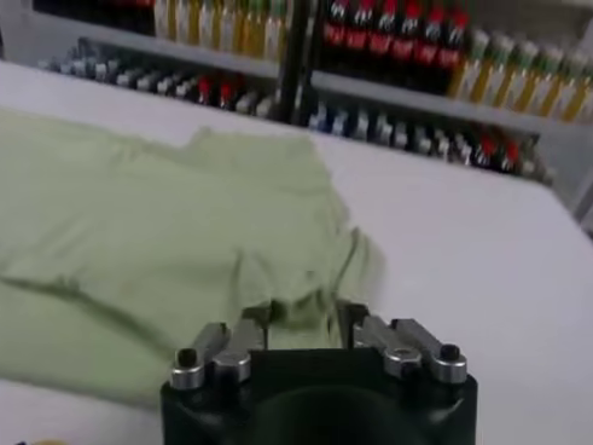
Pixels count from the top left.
From this vantage point, how far off is the shirt near x=109, y=229?
A) 36.5 cm
B) 21.9 cm
C) 13.1 cm
D) 7.9 cm

A

If you stretched a string from pixel x=410, y=145 straight to the shirt near x=109, y=229, how long would it be?
A) 120.9 cm
B) 180.1 cm
C) 268.1 cm

A

Tell me how far into the scene pixel x=256, y=269 sits, measured from the camera.
A) 15.8 cm
B) 34.2 cm

B

